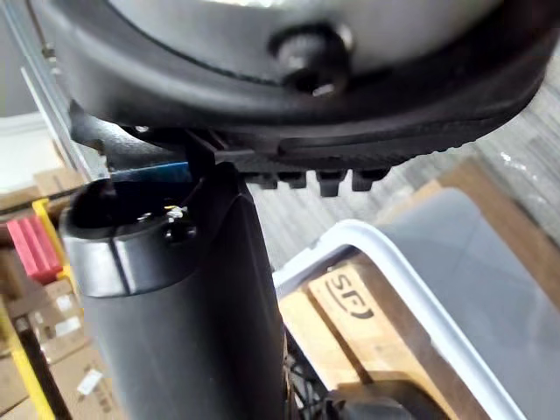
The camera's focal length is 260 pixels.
The point at <106, 135>: less than 2.8 centimetres from camera? (yes/no)
no
What is the Euclidean distance between the point at <215, 341> and the point at <207, 135>? Spell it out.
five centimetres
What's the range from the camera to the point at <155, 48>? Spell it out.
five centimetres
Tell me how far into the scene the point at <207, 346> sits, measured from the camera. Spell it out.
six centimetres
How far is the point at <456, 39> from me, looking through this camera? Spell it out.
five centimetres
i need the depth for the point at <308, 132>
Spell it out.
six centimetres
